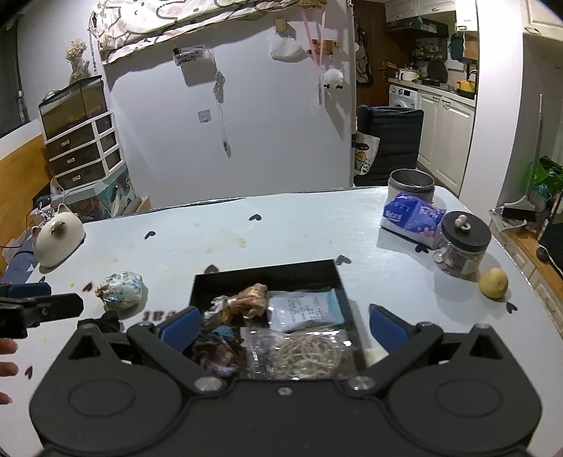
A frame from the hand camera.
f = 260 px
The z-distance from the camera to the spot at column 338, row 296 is 34.7 centimeters.
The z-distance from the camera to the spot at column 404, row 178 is 57.8 centimeters.
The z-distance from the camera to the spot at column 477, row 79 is 121.8 centimeters.
